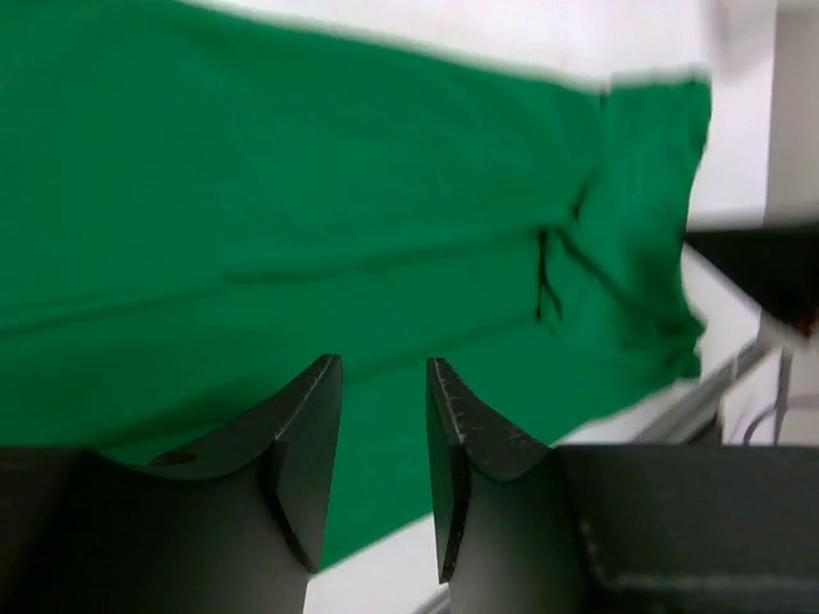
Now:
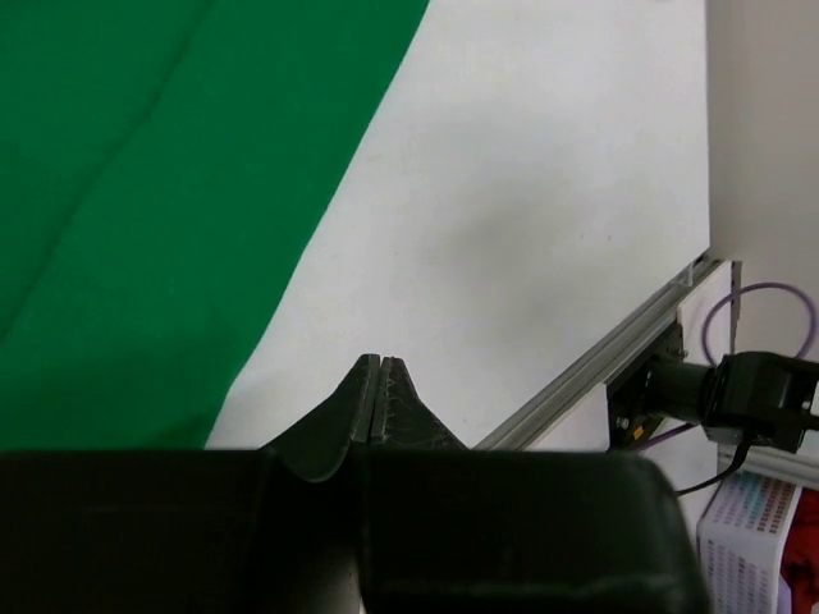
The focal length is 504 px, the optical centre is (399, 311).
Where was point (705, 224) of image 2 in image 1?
[755, 314]
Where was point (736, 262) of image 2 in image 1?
[785, 359]
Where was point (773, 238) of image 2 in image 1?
out of view
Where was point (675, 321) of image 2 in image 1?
[715, 418]
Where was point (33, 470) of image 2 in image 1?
on the gripper
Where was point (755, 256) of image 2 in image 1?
[808, 351]
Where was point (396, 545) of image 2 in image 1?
on the gripper
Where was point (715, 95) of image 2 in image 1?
[775, 179]
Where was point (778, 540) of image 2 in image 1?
out of view
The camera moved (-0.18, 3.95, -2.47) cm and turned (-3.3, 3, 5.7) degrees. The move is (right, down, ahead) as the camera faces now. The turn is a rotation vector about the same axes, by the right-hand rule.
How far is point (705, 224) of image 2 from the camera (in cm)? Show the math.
In image 1: (755, 314)
Lens distortion: small
Corrected for the turn = (755, 314) rotated by (3.3, -3, -5.7) degrees = (715, 252)
Parallax in y = 252 - 224 = 28 px
Pixels from centre = 252 - 311 = -59 px
Depth = (focal length · move down - pixels from centre · move ahead) / parallax = (504 · 3.95 - (-59) · (-2.47)) / 28 = (1990.8 - 145.73) / 28 = 1845.07 / 28 = 65.9 cm
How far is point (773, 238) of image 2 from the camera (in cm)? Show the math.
In image 1: out of view, so can't triangulate
Estimated depth ≈ 67.3 cm
